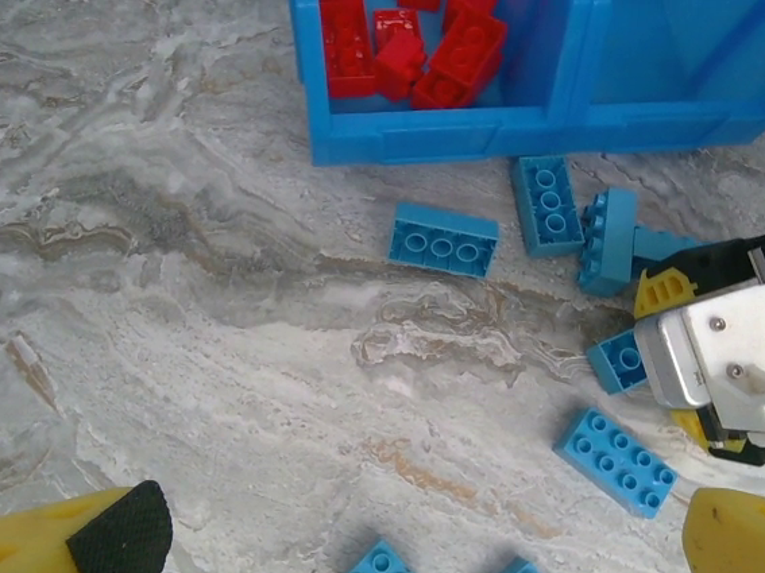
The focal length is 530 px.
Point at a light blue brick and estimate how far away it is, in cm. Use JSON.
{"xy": [594, 445], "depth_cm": 30.4}
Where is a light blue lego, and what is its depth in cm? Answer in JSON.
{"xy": [610, 217], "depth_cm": 33.2}
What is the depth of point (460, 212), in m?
0.356
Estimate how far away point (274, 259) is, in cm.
33.2
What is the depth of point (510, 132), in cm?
31.9
